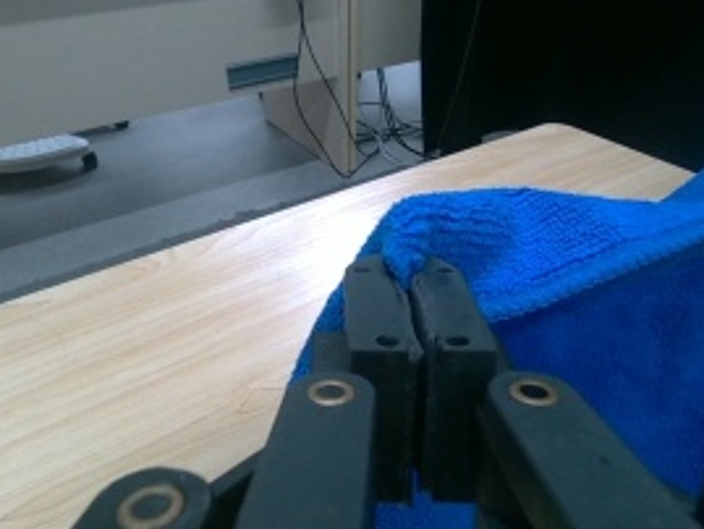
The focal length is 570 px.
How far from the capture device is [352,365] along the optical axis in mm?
80

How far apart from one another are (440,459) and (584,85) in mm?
1595

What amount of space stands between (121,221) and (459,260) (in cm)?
161.8

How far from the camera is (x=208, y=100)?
1507 millimetres

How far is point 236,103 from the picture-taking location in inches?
93.54

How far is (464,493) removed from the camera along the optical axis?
80 millimetres

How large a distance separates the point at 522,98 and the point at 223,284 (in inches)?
57.51

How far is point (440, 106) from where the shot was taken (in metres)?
1.614

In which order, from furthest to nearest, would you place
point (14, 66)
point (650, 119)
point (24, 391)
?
1. point (650, 119)
2. point (14, 66)
3. point (24, 391)

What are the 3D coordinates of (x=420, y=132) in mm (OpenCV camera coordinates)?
(246, -481, 2073)

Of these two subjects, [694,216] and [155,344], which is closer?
[694,216]

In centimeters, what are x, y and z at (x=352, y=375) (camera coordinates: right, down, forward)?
(0.0, 1.4, 7.3)

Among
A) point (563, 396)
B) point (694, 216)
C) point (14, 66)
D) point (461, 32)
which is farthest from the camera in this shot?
point (461, 32)

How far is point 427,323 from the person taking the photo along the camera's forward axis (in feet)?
0.278

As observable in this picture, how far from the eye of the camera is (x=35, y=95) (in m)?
1.259

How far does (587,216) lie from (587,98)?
4.953 ft

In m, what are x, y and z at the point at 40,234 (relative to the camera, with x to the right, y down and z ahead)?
(-0.861, -0.083, 1.539)

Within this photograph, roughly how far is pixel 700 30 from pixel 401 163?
923 millimetres

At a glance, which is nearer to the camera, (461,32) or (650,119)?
(650,119)

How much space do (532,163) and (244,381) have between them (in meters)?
0.400

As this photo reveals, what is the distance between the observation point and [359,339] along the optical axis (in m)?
0.082

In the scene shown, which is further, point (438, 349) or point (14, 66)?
point (14, 66)

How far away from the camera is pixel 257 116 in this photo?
7.442 ft
